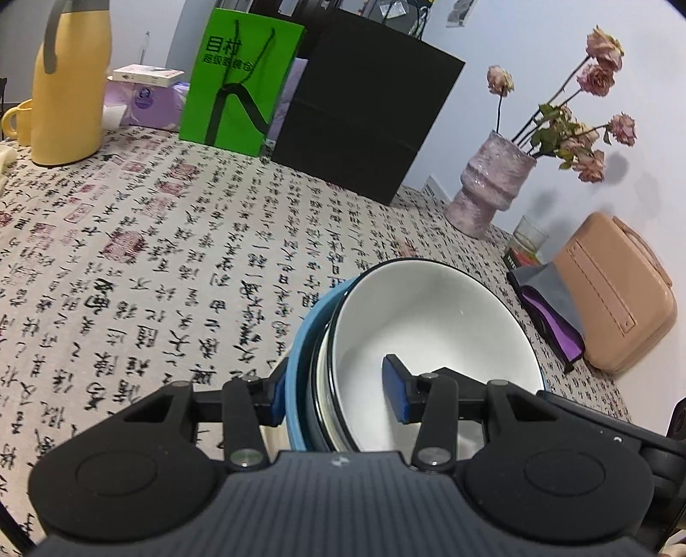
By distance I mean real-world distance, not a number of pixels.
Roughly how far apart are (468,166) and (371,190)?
0.844 feet

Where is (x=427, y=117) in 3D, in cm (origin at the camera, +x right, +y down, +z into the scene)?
(16.2, -31.6, 52.8)

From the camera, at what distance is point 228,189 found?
1.541 ft

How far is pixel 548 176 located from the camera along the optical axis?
0.89 m

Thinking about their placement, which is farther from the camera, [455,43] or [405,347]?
[455,43]

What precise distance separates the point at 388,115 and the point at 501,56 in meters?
1.34

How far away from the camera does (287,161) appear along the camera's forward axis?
0.61m

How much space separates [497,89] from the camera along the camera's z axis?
21.79 inches

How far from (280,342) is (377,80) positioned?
0.48 metres

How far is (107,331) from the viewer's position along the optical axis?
0.23 m

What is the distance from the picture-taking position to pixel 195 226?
1.241 feet

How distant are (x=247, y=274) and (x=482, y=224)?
59.1 centimetres

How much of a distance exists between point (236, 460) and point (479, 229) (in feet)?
2.54

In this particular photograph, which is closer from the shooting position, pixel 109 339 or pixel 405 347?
pixel 405 347

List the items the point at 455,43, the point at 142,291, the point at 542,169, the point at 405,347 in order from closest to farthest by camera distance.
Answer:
the point at 405,347 < the point at 142,291 < the point at 542,169 < the point at 455,43

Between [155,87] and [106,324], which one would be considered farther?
[155,87]

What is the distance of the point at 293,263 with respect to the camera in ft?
1.32

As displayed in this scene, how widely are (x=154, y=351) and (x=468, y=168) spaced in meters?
0.72

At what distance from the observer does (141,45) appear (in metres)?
1.76

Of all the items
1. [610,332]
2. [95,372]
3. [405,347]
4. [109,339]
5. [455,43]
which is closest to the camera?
[405,347]

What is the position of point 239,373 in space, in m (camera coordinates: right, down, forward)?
(-0.089, 0.077, 0.264)

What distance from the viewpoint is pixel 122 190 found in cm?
36.8

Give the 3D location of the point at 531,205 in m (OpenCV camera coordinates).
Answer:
(0.664, -0.278, 0.955)
